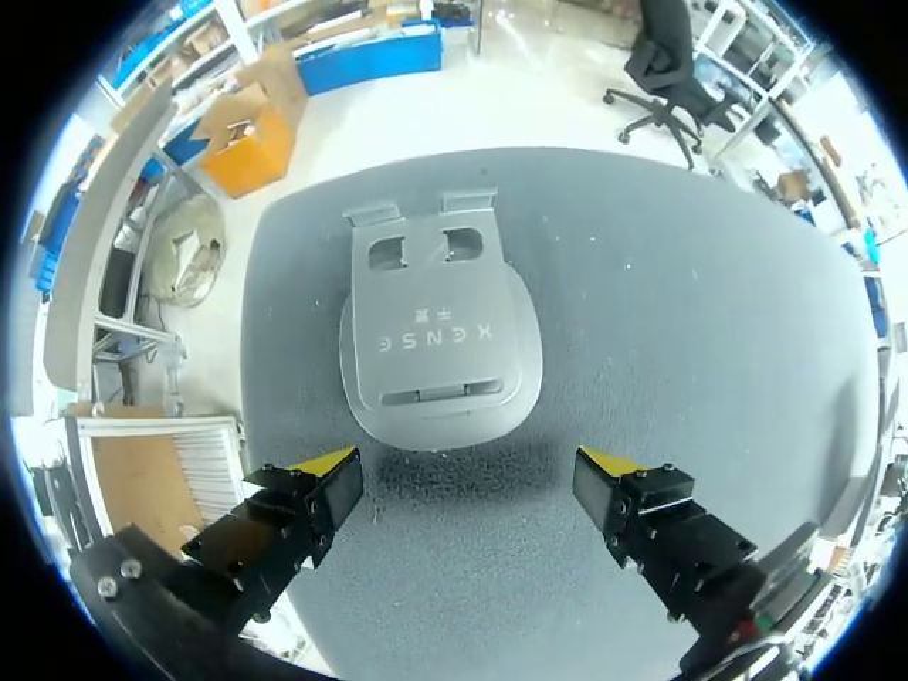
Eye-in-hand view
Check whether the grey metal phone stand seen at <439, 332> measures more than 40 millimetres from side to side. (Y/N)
Y
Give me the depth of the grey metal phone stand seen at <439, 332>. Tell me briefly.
Around 106 millimetres.
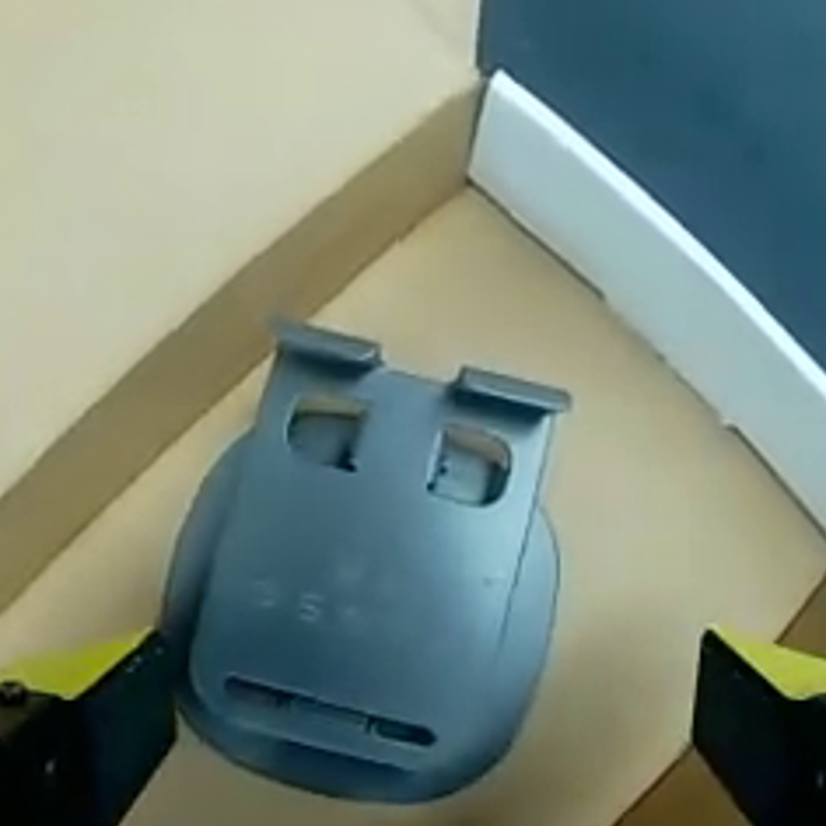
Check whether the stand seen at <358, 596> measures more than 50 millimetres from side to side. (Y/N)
Y
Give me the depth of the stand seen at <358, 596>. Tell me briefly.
Around 146 millimetres.
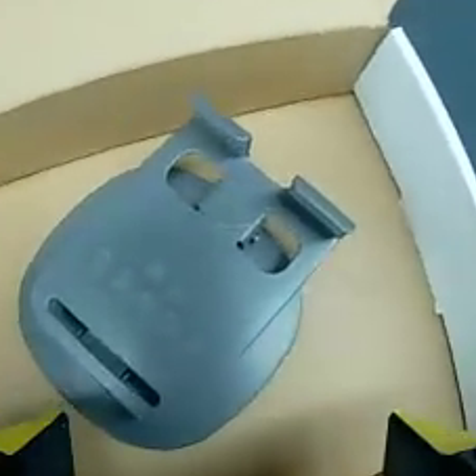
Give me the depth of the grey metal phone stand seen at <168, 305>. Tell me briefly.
Around 144 millimetres.
